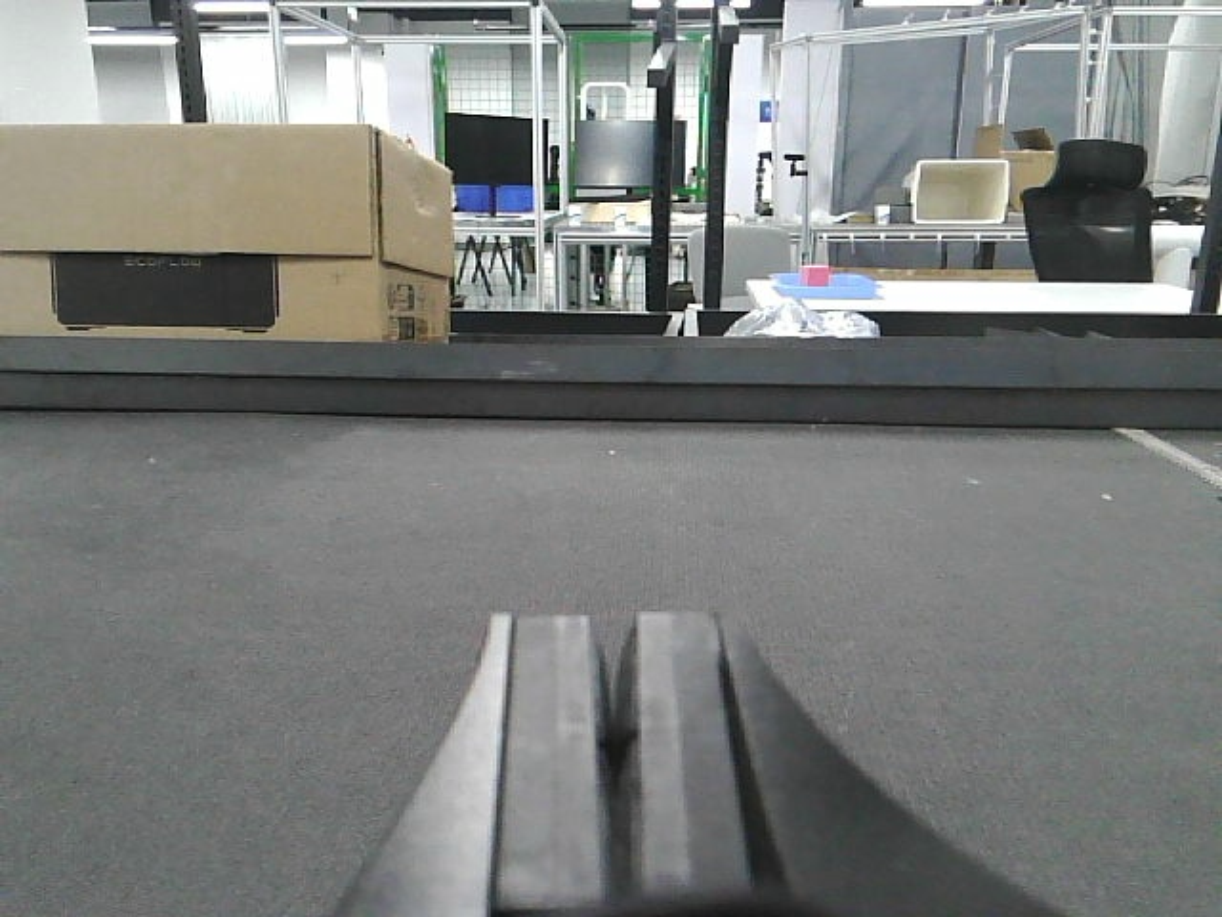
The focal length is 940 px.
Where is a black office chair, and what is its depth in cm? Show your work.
Position in the image: (1089, 191)
Endpoints: (1024, 211), (1154, 211)
Size in pixels = 1154 - 1024 = 130 px
Real size ≈ 36.8 cm
Depth = focal length × real size / size in pixels = 940 × 36.8 / 130 = 266.1 cm
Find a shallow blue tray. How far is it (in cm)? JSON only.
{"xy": [835, 289], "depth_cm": 219.2}
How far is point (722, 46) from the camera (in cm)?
168.1
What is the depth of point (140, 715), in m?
0.44
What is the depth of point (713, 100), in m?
1.76
